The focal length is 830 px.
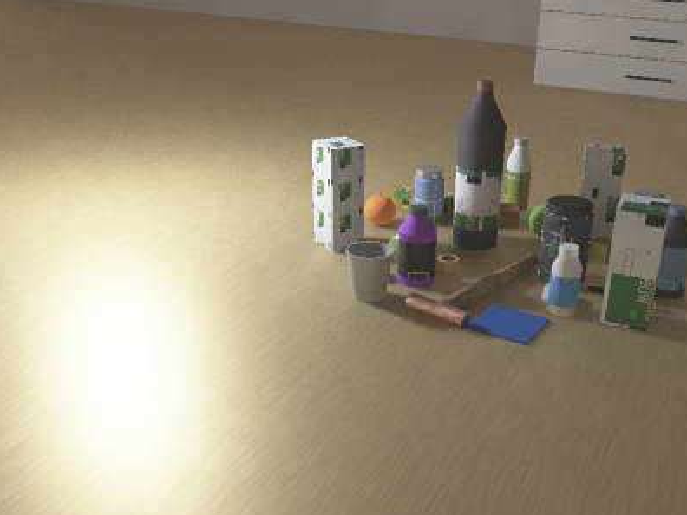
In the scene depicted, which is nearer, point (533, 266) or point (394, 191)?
point (533, 266)

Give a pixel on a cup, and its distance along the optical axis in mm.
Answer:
[370, 271], 1329 mm

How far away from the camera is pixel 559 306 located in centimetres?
130.2

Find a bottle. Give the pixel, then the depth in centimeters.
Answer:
(564,281), 128.4 centimeters

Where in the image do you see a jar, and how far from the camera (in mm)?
(431, 189), 1664 mm

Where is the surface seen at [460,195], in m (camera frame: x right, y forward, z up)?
(0.221, 1.553, 0.118)

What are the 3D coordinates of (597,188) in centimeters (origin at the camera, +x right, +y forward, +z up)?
(47.4, 151.4, 13.1)

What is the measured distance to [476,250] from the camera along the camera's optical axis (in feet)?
5.160

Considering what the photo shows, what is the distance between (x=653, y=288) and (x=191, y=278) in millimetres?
765

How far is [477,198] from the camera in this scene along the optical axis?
5.034 feet

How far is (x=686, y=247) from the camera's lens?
1.334 m

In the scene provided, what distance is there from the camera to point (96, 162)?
2.106m

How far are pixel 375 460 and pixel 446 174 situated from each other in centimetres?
119.9

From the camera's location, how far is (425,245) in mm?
1384

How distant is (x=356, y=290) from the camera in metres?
1.358

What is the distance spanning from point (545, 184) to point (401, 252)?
0.712 metres

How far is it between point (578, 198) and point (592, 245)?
150mm

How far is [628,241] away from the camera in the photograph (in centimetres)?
121.8

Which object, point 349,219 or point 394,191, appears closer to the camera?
point 349,219
